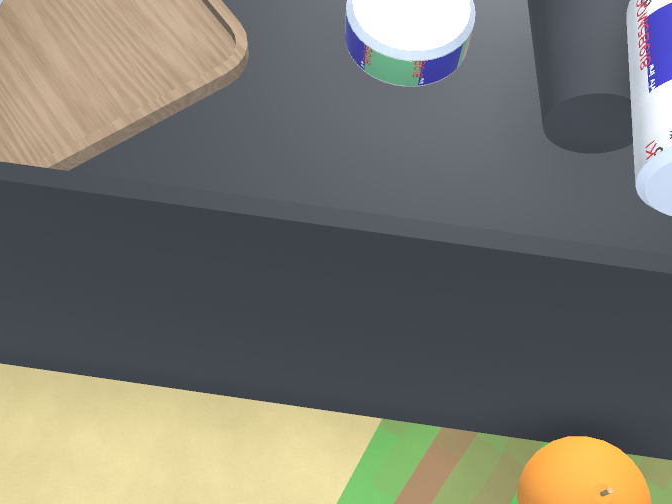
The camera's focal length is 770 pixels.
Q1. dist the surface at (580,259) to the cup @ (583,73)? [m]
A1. 0.247 meters

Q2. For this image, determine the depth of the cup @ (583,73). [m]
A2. 0.434 meters

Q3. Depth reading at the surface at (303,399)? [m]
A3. 0.408 meters

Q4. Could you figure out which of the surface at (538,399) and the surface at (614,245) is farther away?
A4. The surface at (614,245)

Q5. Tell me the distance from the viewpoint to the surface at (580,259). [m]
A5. 0.221 meters

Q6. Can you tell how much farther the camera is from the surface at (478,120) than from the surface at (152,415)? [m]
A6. 0.084 meters

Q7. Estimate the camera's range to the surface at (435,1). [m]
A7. 0.501 meters

